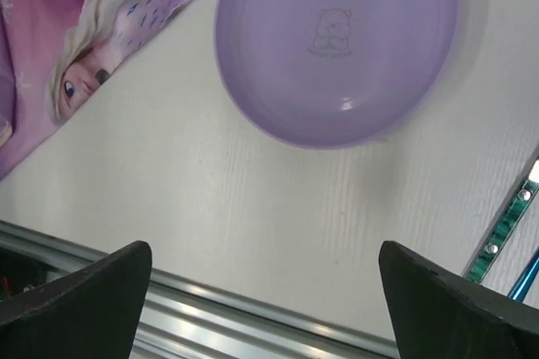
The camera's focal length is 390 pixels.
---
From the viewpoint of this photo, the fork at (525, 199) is 29 centimeters away.
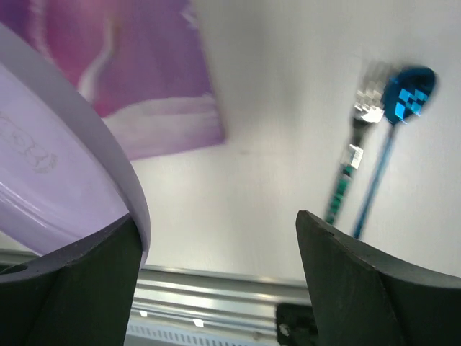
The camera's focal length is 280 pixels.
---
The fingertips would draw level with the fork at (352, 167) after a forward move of 11 centimeters.
